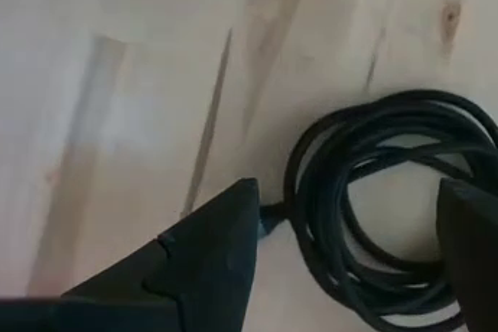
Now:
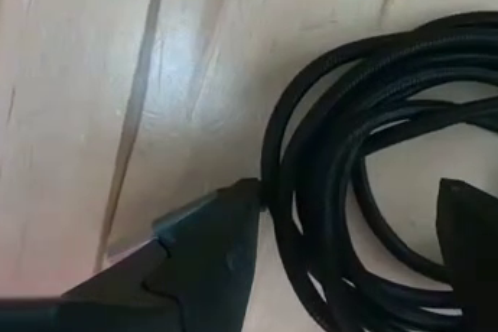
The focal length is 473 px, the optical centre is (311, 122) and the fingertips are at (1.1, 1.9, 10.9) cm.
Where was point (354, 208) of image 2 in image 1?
[341, 221]
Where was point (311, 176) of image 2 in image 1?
[316, 198]
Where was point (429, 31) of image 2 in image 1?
[390, 102]
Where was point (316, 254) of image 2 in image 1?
[326, 254]
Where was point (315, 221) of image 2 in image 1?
[320, 228]
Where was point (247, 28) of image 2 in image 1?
[278, 99]
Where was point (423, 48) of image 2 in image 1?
[387, 113]
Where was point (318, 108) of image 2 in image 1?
[320, 152]
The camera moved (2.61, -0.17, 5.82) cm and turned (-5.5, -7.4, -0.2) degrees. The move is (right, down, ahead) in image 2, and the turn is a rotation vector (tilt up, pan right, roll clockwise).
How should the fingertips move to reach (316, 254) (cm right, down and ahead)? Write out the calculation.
Match in image 1: (326, 254)
Lens distortion: small
Without the rotation = (326, 254) rotated by (5.5, 7.4, 0.2) degrees = (386, 208)
Disparity in x = 386 − 316 = 70 px
Pixels from centre = 386 − 311 = 75 px
Depth = (focal length × move right − pixels from centre × move ahead) ÷ disparity = (473 × 2.61 − 75 × 5.82) ÷ 70 = (1234.53 − 436.5) ÷ 70 = 798.03 ÷ 70 = 11.4 cm
Right of the camera = (x − centre x) × depth ÷ focal length = (316 − 311) × 11.4 ÷ 473 = 0.1 cm
Down from the camera = (y − centre y) × depth ÷ focal length = (254 − 122) × 11.4 ÷ 473 = 3.2 cm
Offset = (right, down, depth) − fingertips = (0.1, 3.2, 11.4) − (1.1, 1.9, 10.9) = (-1.0, 1.3, 0.5) cm
Is that point where the fingertips would close? maybe
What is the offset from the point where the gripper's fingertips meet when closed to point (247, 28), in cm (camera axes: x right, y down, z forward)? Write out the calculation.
Match in image 1: (278, 99)
Lens distortion: small
Without the rotation = (278, 99) rotated by (5.5, 7.4, 0.2) degrees = (339, 53)
Disparity in x = 339 − 247 = 92 px
Pixels from centre = 339 − 311 = 28 px
Depth = (focal length × move right − pixels from centre × move ahead) ÷ disparity = (473 × 2.61 − 28 × 5.82) ÷ 92 = (1234.53 − 162.96) ÷ 92 = 1071.57 ÷ 92 = 11.6 cm
Right of the camera = (x − centre x) × depth ÷ focal length = (247 − 311) × 11.6 ÷ 473 = -1.6 cm
Down from the camera = (y − centre y) × depth ÷ focal length = (28 − 122) × 11.6 ÷ 473 = -2.3 cm
Offset = (right, down, depth) − fingertips = (-1.6, -2.3, 11.6) − (1.1, 1.9, 10.9) = (-2.7, -4.2, 0.7) cm
Is that point where the fingertips would close? no
